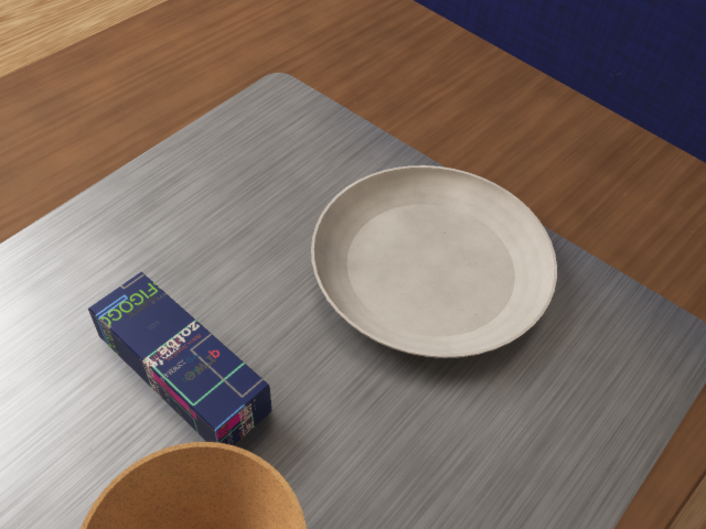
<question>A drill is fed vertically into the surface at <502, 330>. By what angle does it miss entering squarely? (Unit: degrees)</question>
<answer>28</answer>
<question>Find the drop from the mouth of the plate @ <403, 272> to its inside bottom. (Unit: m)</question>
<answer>0.016</answer>
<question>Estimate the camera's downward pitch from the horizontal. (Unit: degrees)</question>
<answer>51</answer>
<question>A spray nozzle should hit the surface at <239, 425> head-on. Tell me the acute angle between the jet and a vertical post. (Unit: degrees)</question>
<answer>90</answer>
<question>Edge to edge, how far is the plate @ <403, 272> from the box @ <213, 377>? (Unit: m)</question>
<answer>0.071</answer>
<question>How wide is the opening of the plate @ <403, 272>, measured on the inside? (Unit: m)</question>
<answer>0.166</answer>
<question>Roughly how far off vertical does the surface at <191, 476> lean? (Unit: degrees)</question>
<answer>29</answer>
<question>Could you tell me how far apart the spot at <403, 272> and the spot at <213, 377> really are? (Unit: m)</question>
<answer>0.160</answer>
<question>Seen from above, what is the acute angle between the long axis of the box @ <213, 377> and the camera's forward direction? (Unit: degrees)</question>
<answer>51</answer>
